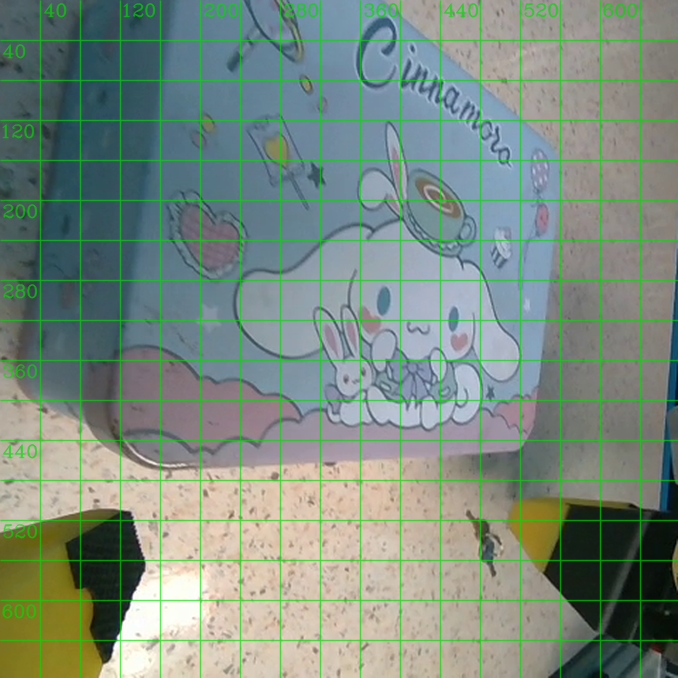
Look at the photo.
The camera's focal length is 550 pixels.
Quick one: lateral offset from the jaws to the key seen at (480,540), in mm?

49 mm to the right

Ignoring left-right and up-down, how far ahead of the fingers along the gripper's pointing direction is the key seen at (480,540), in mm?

182 mm

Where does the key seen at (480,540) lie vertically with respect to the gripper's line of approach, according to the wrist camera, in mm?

196 mm down

